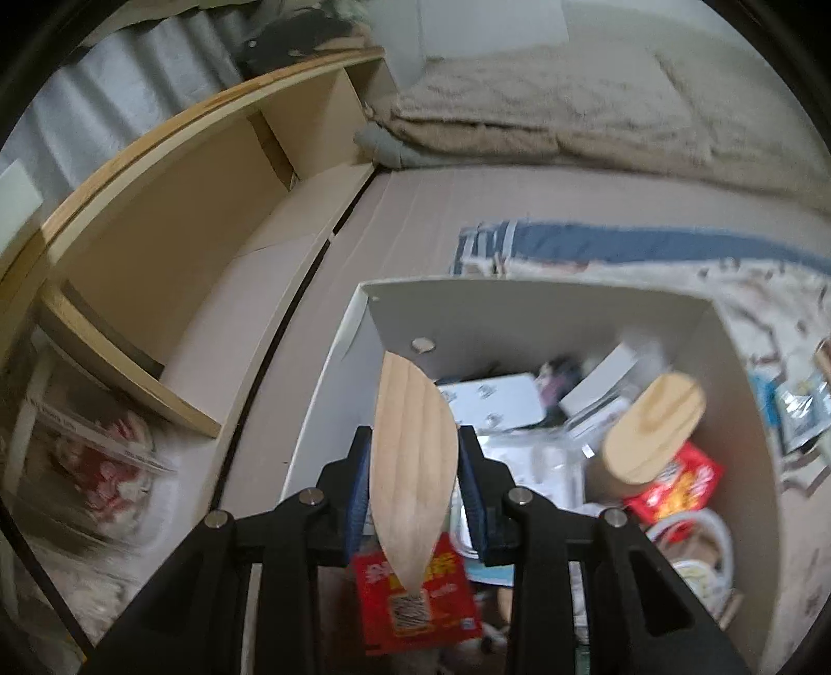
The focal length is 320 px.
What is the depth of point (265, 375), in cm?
36.7
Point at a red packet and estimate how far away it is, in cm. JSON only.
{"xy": [399, 622], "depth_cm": 12.5}
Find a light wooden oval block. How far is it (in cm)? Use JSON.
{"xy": [414, 453], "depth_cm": 10.7}
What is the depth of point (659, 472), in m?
0.126
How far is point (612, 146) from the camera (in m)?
0.431
